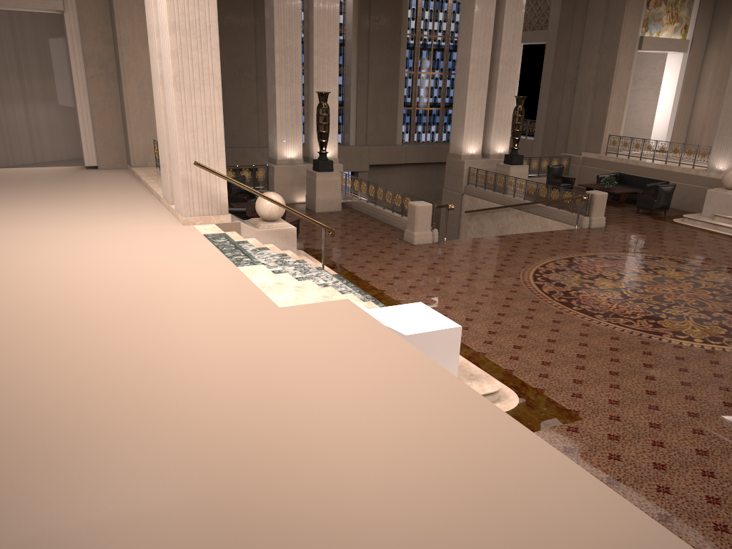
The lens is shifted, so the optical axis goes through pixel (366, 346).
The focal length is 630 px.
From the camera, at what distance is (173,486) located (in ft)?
11.7

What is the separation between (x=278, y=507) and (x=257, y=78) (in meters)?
21.3

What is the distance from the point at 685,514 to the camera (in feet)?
16.5

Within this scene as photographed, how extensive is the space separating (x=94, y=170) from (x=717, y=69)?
791 inches

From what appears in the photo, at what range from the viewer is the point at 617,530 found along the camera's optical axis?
3336 mm

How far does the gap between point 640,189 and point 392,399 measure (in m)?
16.4

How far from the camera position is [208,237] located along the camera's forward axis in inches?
353

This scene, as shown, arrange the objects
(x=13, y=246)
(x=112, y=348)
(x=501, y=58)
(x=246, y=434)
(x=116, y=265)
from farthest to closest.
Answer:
1. (x=501, y=58)
2. (x=13, y=246)
3. (x=116, y=265)
4. (x=112, y=348)
5. (x=246, y=434)

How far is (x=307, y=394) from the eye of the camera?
15.3 feet

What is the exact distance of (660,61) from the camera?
24.0 metres

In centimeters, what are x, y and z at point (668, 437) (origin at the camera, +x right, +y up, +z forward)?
(294, -89, 613)

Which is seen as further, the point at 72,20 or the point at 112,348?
the point at 72,20

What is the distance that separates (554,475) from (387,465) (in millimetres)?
1004

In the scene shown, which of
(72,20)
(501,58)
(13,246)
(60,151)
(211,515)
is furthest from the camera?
(60,151)

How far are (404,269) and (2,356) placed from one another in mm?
7281

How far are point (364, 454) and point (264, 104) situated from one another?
20.9 m

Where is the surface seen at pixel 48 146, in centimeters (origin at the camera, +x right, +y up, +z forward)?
(-1030, 648, 2041)

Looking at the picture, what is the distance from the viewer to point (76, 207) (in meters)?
10.6

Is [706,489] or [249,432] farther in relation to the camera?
[706,489]

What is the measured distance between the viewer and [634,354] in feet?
26.2

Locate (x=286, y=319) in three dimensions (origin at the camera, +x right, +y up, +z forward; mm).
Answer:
(-769, 266, 6075)

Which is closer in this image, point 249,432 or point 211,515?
point 211,515

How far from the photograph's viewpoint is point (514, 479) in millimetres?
3740
